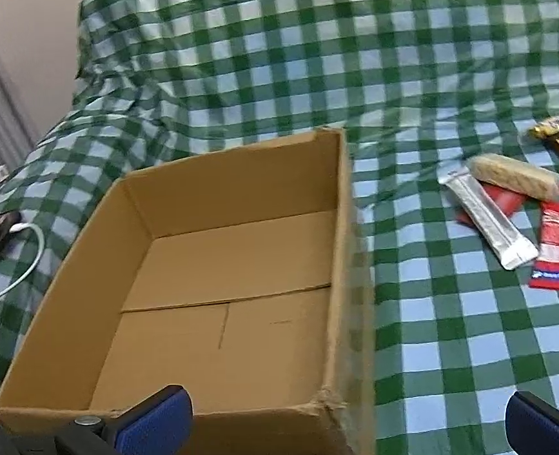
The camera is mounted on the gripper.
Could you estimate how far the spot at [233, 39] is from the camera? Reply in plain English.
Judging by eye, the spot at [233, 39] is 29.6in from the camera.
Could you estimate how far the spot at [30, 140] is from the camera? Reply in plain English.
Judging by eye, the spot at [30, 140] is 43.5in from the camera.
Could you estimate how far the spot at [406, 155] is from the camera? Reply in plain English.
Judging by eye, the spot at [406, 155] is 25.2in from the camera.
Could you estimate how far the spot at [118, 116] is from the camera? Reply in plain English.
Judging by eye, the spot at [118, 116] is 28.9in from the camera.
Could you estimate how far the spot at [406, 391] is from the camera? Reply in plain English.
Judging by eye, the spot at [406, 391] is 14.2in from the camera.
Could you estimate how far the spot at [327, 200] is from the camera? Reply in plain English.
Judging by eye, the spot at [327, 200] is 21.4in from the camera.
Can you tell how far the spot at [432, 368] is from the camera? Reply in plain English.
The distance from the camera to the spot at [432, 368] is 14.5in.
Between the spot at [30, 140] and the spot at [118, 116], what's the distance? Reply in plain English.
The straight-line distance between the spot at [30, 140] and the spot at [118, 116] is 21.0in.
